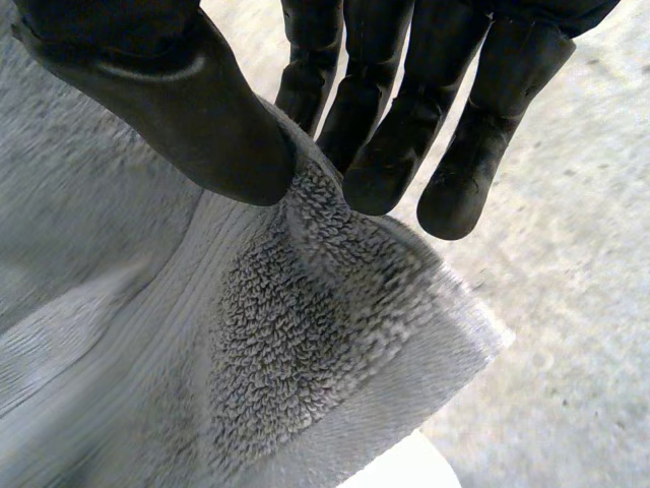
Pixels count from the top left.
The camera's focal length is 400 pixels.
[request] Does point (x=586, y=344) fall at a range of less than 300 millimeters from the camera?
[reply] No
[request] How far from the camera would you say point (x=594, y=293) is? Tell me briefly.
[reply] Approximately 560 millimeters.
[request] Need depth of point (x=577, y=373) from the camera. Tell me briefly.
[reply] About 580 millimeters.
